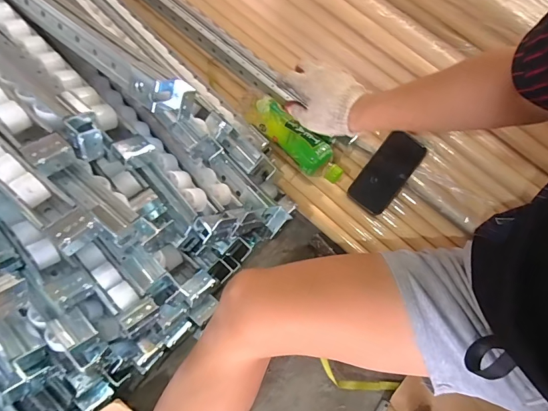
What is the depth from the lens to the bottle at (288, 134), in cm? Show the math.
Edges: (249, 106), (342, 175)
Physical size across the line of sight: about 20.6 cm
Apparent size = sqrt((342 - 249)^2 + (175 - 106)^2) = 116 px
Focal length: about 390 px
Depth = focal length * physical size / apparent size = 390 * 20.6 / 116 = 69.3 cm
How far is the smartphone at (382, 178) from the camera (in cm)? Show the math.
Edges: (413, 137), (360, 207)
Physical size across the line of sight: about 15.8 cm
Apparent size = sqrt((413 - 360)^2 + (207 - 137)^2) = 88 px
Depth = focal length * physical size / apparent size = 390 * 15.8 / 88 = 70.0 cm
